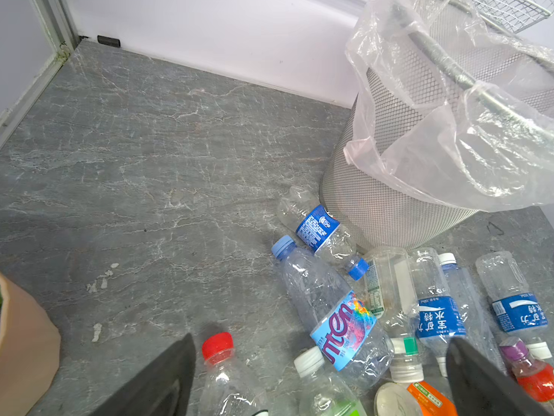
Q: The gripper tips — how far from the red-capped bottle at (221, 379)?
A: The red-capped bottle at (221, 379) is 21.5 cm away.
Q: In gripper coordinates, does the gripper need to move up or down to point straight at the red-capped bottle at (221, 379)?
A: Move the gripper down.
